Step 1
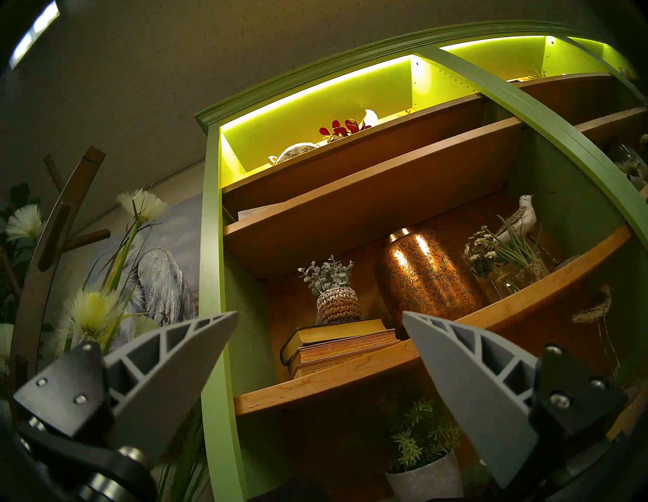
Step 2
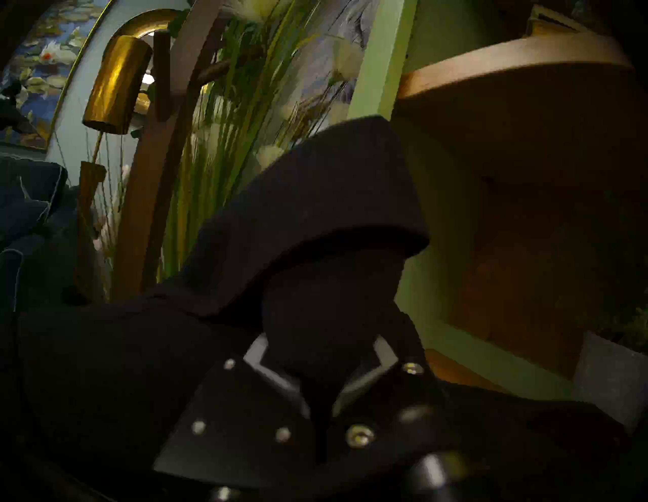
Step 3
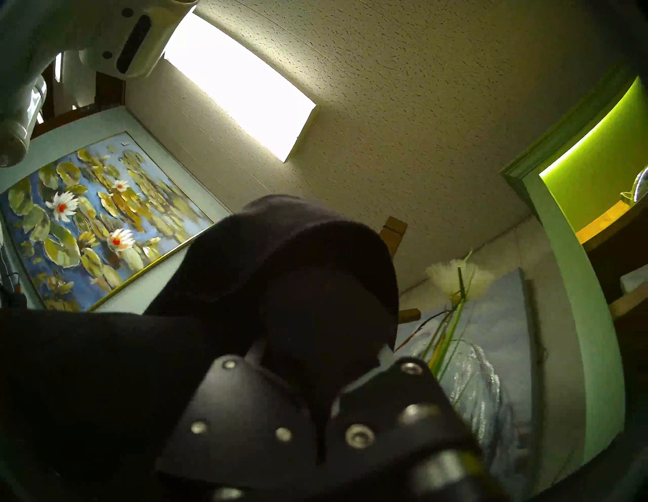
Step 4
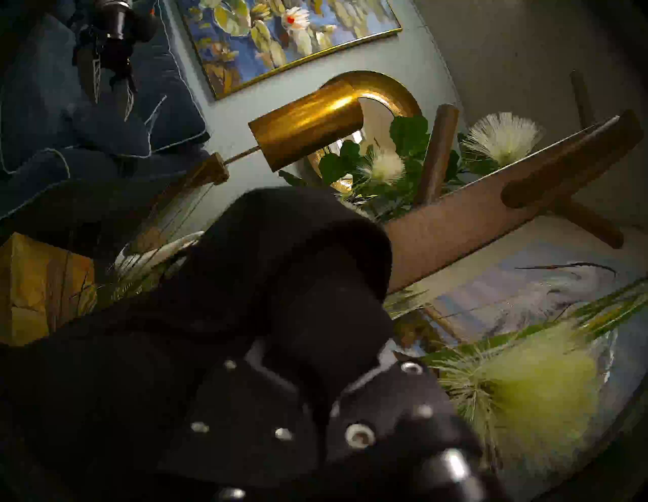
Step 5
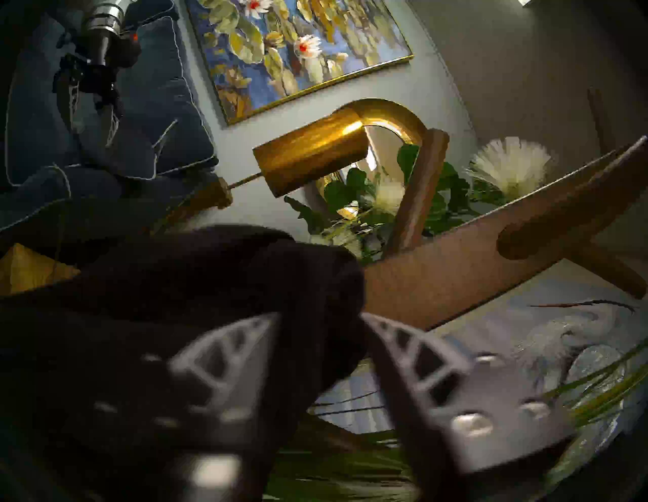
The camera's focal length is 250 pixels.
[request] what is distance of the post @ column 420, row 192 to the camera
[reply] 210mm.
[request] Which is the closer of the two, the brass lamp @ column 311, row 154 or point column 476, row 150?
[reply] The brass lamp @ column 311, row 154.
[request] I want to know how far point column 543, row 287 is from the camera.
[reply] 777mm.
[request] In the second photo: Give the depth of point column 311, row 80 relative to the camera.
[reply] 1017mm.
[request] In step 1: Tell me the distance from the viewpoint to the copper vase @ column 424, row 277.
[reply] 509mm.
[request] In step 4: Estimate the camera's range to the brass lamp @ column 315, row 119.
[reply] 890mm.
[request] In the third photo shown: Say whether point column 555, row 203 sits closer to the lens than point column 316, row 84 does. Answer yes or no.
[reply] Yes.
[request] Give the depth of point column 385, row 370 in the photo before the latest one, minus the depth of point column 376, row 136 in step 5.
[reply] -1368mm.
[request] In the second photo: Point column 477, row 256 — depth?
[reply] 388mm.
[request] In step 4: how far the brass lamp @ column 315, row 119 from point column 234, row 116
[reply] 748mm.
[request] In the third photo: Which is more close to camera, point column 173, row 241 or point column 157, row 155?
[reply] Point column 173, row 241.
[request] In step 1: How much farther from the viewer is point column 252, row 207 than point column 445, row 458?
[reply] 367mm.
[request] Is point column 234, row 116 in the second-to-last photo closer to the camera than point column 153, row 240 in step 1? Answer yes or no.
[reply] No.
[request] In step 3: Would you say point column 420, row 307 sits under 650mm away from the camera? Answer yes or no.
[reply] No.
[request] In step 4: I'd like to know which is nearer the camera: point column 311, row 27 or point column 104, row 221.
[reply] Point column 104, row 221.
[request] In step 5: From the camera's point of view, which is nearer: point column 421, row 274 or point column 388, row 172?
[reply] Point column 421, row 274.
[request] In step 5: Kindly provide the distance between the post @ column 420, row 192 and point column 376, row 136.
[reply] 1410mm.
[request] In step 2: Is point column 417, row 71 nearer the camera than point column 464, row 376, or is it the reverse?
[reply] Point column 417, row 71.
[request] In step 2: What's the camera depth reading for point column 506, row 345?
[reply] 322mm.
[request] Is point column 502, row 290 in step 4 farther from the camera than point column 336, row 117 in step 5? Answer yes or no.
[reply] No.
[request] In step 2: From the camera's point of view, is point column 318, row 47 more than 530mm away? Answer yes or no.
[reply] Yes.
